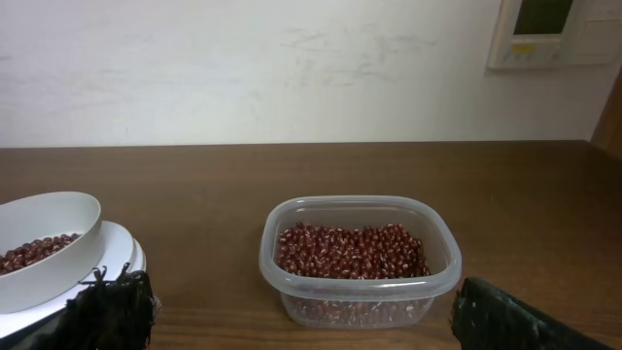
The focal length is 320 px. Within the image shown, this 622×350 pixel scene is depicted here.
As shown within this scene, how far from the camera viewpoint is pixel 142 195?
0.471m

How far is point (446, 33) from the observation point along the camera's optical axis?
21.12 inches

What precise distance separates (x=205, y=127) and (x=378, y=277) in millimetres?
477

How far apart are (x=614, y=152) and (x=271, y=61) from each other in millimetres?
647

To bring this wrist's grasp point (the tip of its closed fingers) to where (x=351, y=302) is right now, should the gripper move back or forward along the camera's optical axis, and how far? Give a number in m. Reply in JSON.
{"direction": "forward", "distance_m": 0.142}

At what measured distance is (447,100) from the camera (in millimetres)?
592

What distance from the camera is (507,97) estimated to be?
0.587 metres

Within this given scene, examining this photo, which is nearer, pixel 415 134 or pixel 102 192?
pixel 102 192

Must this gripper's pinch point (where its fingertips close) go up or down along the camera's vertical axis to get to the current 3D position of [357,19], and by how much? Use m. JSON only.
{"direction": "up", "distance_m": 0.295}

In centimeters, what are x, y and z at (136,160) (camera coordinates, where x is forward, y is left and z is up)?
(58.1, 31.8, 2.5)

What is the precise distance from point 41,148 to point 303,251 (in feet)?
2.178

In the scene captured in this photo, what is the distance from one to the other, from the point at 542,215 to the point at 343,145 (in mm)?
338

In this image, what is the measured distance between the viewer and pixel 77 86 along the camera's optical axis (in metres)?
0.583

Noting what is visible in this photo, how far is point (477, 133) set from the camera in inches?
24.50

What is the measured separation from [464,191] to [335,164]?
206mm

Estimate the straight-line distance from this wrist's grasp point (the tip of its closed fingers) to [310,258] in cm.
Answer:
18.3

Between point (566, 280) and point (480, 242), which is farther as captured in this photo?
point (480, 242)

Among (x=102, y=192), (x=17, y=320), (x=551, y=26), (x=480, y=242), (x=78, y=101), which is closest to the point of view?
(x=17, y=320)

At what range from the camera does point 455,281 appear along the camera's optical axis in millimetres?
231

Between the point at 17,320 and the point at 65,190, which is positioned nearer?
the point at 17,320

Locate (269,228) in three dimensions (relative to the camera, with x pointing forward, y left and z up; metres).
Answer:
(0.280, 0.034, -0.048)

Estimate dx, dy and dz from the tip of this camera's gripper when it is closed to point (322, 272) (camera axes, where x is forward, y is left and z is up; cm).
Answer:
(16.6, -1.2, -4.6)

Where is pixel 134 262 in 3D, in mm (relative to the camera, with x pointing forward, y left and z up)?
(312, 173, -88)

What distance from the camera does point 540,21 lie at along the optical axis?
1.682 ft

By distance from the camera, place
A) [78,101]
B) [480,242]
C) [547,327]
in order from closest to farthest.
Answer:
1. [547,327]
2. [480,242]
3. [78,101]

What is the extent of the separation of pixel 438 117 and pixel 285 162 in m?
0.310

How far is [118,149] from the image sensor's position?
0.628 m
